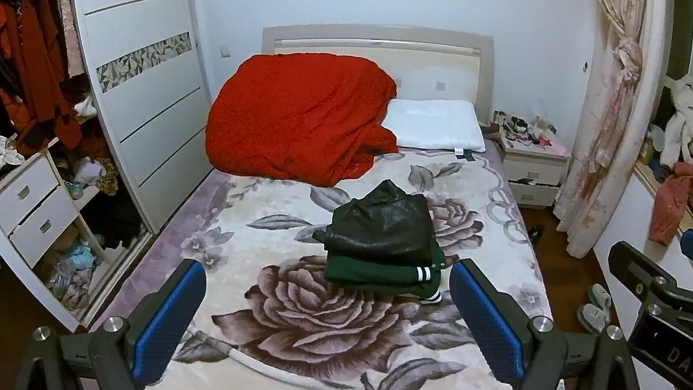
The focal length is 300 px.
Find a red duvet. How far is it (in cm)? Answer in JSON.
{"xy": [294, 115], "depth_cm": 131.9}
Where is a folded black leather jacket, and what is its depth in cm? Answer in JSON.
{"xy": [382, 223], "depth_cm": 82.8}
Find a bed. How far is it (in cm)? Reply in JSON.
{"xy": [274, 329], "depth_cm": 72.2}
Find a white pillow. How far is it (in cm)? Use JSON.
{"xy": [435, 123], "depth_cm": 146.9}
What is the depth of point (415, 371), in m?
0.590
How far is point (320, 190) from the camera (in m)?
1.218
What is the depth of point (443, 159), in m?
1.363
